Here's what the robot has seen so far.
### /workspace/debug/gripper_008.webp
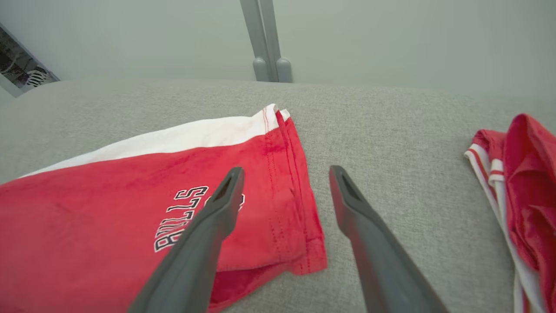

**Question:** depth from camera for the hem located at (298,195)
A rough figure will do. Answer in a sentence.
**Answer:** The range from the camera to the hem located at (298,195) is 17cm.

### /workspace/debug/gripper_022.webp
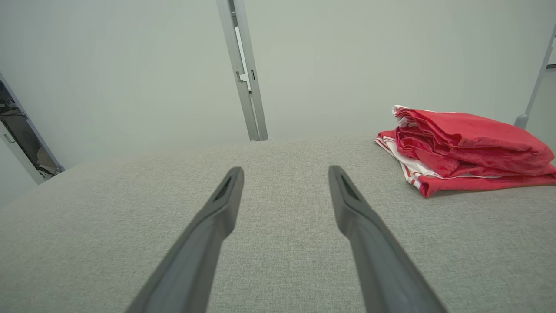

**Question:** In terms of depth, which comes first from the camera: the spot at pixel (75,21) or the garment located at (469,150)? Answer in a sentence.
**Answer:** Of the spot at pixel (75,21) and the garment located at (469,150), the lower depth value goes to the garment located at (469,150).

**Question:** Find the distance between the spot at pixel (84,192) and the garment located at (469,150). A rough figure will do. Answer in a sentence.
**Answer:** The garment located at (469,150) lies at a distance from the spot at pixel (84,192) of about 65cm.

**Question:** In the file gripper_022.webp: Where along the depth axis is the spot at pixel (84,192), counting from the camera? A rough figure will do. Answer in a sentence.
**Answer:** From the lens, the spot at pixel (84,192) is about 42cm away.

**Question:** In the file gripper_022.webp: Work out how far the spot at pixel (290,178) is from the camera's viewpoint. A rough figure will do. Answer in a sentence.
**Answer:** Seen from the camera, the spot at pixel (290,178) lies at a depth of 35cm.

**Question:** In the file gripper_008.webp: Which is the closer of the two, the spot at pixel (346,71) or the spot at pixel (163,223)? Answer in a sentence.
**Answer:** Between the spot at pixel (346,71) and the spot at pixel (163,223), the lens is nearest to the spot at pixel (163,223).

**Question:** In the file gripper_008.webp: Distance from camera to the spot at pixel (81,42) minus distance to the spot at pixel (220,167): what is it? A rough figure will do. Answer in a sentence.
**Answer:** How much farther the spot at pixel (81,42) is than the spot at pixel (220,167) from the camera: 52cm.

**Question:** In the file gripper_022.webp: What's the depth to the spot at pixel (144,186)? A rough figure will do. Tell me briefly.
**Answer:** The spot at pixel (144,186) is at a depth of 40cm.

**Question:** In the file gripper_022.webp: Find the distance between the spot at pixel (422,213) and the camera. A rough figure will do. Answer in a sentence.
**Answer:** In camera coordinates, the spot at pixel (422,213) has a depth of 25cm.

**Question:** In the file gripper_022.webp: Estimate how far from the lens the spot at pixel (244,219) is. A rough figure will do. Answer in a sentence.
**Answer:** Looking through the camera, the spot at pixel (244,219) is about 28cm away.

